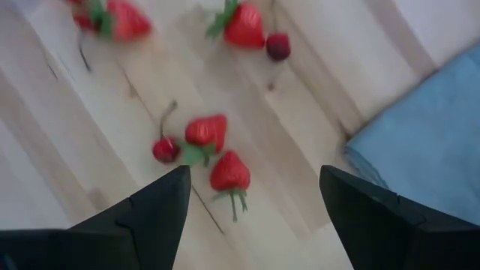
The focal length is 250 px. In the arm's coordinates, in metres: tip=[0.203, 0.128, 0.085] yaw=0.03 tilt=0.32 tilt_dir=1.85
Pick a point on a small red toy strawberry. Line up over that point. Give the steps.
Small red toy strawberry: pixel (230, 172)
Where the gripper would land: (260, 150)
Gap right in the image ≈ -0.022 m
Gap up in the image ≈ -0.013 m
Image right, in the arm's axes = (cos(yaw), sin(yaw)) = (cos(0.03), sin(0.03)) = (1.000, 0.030)
Image up, in the arm's axes = (-sin(yaw), cos(yaw)) = (-0.030, 1.000)
Move = gap right × image right + gap up × image up = -0.022 × (1.000, 0.030) + (-0.013) × (-0.030, 1.000) = (-0.022, -0.014) m
New position = tip + move = (0.203, 0.128) + (-0.022, -0.014) = (0.181, 0.114) m
Length of the move = √((-0.022)² + (-0.014)²) = 0.026 m
Lined up before moving (within 0.02 m)? 0.026 ≥ 0.02, so no
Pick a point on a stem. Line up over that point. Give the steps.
Stem: pixel (172, 106)
Where the gripper would land: (260, 150)
Gap right in the image ≈ -0.075 m
Gap up in the image ≈ 0.038 m
Image right, in the arm's axes = (cos(yaw), sin(yaw)) = (cos(0.03), sin(0.03)) = (1.000, 0.030)
Image up, in the arm's axes = (-sin(yaw), cos(yaw)) = (-0.030, 1.000)
Move = gap right × image right + gap up × image up = -0.075 × (1.000, 0.030) + 0.038 × (-0.030, 1.000) = (-0.076, 0.036) m
New position = tip + move = (0.203, 0.128) + (-0.076, 0.036) = (0.127, 0.164) m
Length of the move = √((-0.076)² + 0.036²) = 0.084 m
Lined up before moving (within 0.02 m)? 0.084 ≥ 0.02, so no
